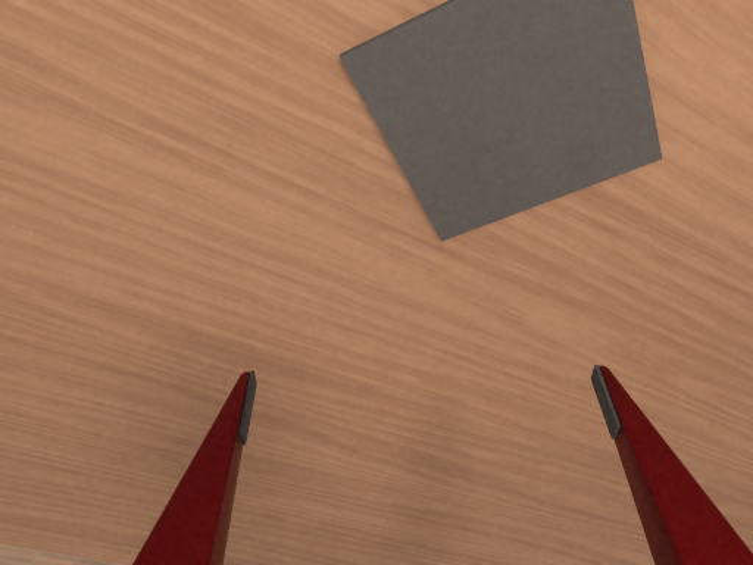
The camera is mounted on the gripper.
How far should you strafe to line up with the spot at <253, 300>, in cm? Roughly 6.6 cm to the left.
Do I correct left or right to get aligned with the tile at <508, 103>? That's right.
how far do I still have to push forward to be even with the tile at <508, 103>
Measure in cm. About 10.6 cm, forward only.
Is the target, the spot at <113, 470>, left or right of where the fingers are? I'm going with left.
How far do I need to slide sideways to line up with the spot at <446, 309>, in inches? About 0.9 in to the right, I think.
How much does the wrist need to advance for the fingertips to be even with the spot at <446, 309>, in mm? About 116 mm along the axis.
